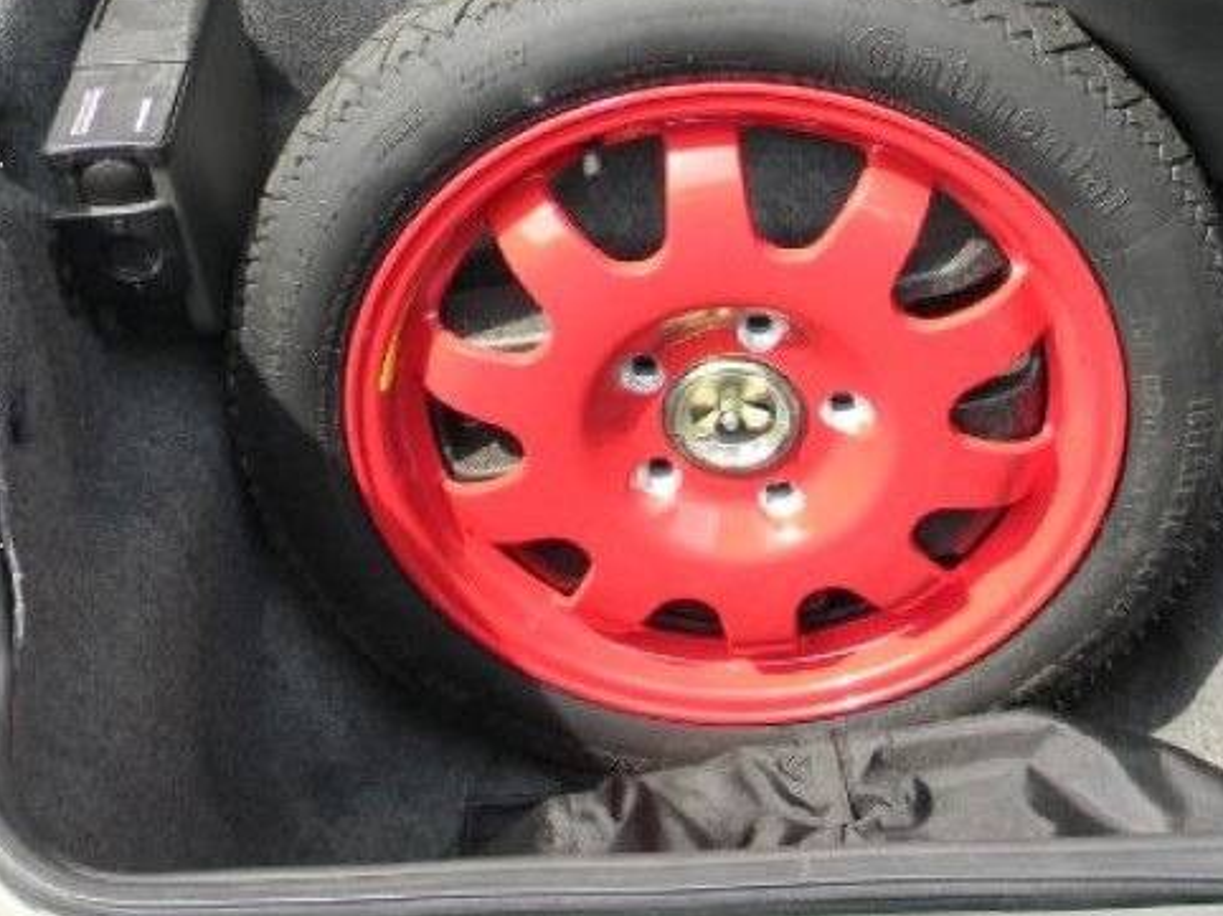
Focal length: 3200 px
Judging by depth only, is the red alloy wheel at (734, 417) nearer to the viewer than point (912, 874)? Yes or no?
No
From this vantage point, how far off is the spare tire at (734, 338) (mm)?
1931 mm
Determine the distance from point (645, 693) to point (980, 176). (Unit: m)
0.413 m
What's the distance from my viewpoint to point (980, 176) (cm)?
187.6 cm
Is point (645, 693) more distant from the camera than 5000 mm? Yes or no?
No
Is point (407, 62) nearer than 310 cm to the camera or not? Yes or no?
Yes
